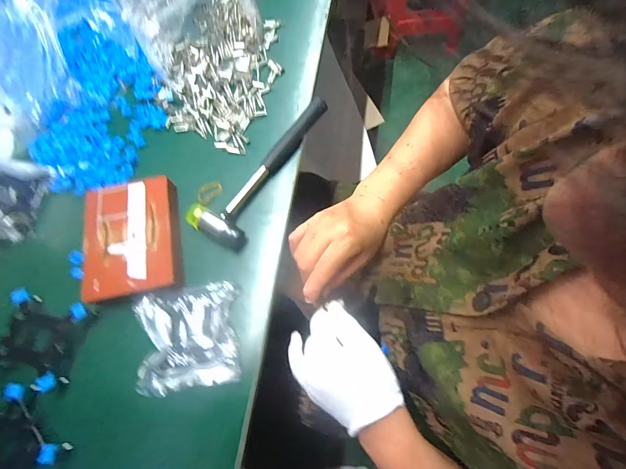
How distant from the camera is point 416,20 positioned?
1.357 m

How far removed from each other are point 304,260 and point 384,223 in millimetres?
103

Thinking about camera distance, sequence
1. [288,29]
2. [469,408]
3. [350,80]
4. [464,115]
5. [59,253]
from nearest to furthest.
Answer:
[469,408] < [464,115] < [59,253] < [288,29] < [350,80]

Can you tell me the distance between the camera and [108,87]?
47.5cm

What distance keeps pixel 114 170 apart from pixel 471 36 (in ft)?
5.411

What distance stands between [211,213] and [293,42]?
0.311 metres

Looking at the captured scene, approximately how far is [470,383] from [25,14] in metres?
0.755

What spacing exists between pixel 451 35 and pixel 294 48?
1.310 metres

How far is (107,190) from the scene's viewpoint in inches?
15.30

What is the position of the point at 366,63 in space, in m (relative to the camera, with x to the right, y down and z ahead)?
(0.232, -0.741, 1.355)

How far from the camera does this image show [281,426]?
78.7 cm

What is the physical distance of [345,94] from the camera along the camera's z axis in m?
1.030

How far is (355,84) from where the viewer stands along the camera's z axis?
3.443ft

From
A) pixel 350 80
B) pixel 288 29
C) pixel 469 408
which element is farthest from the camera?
pixel 350 80

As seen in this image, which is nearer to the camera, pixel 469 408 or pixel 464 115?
pixel 469 408

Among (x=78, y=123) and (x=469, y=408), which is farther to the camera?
(x=78, y=123)

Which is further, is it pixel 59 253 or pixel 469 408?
pixel 59 253

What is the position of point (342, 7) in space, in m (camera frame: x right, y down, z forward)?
(0.119, -0.905, 1.244)

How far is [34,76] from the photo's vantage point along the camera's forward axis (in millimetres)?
456

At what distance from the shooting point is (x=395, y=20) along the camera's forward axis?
133.7cm

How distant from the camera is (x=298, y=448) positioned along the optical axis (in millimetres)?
771

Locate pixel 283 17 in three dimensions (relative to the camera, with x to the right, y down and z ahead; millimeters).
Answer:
(-48, -356, 513)

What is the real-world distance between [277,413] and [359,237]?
26.15 inches
